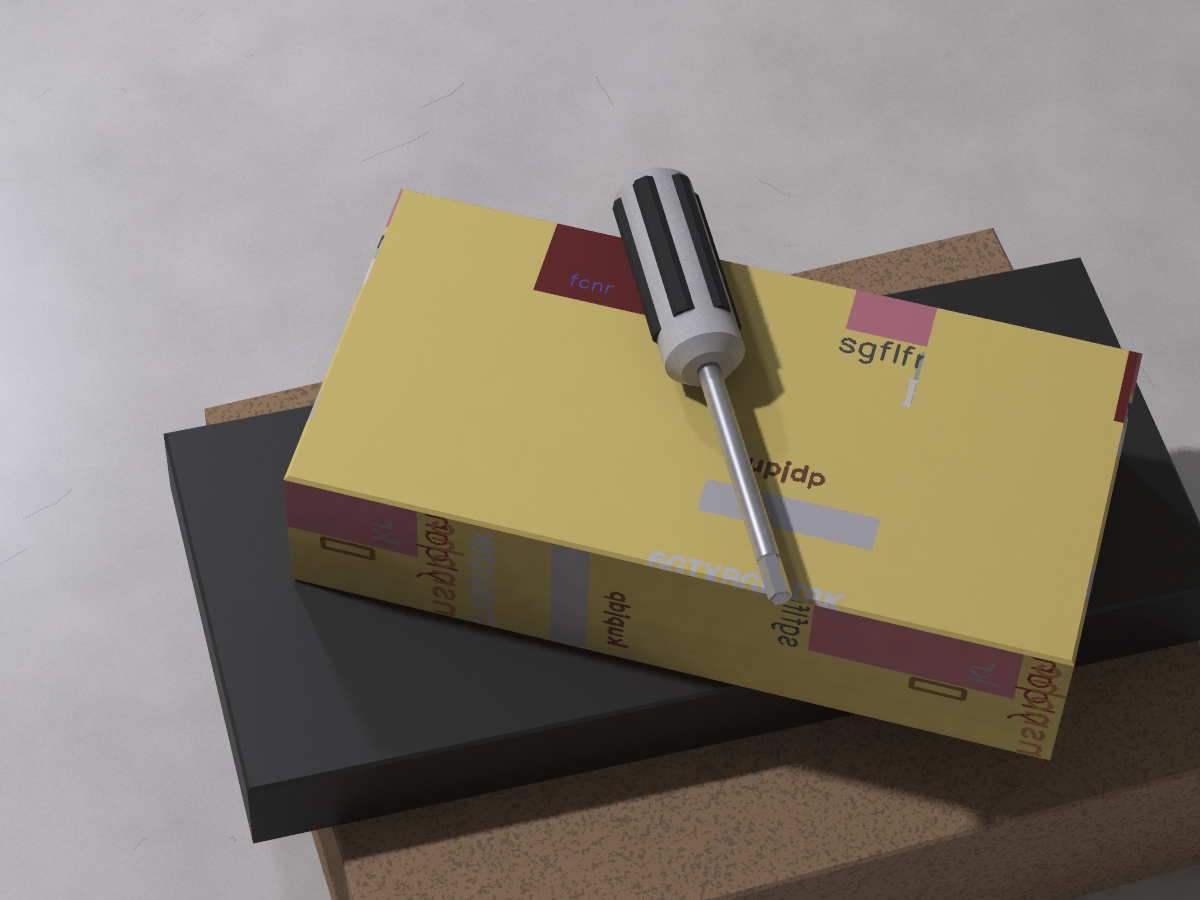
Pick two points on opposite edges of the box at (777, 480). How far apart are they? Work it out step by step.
Actual span ≈ 17.1 cm
Edge pixels: (327, 372), (1097, 557)
Apparent span = √((1097 - 327)² + (557 - 372)²) = 792 px
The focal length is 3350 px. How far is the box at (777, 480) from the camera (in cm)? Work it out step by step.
Depth = focal length · actual span / apparent span = 3350 · 17.1 / 792 = 72.3 cm
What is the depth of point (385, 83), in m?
0.931
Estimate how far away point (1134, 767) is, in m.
0.750
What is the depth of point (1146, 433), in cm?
77.7
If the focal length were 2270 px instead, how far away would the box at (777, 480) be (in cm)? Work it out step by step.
Depth = focal length · actual span / apparent span = 2270 · 17.1 / 792 = 49.0 cm
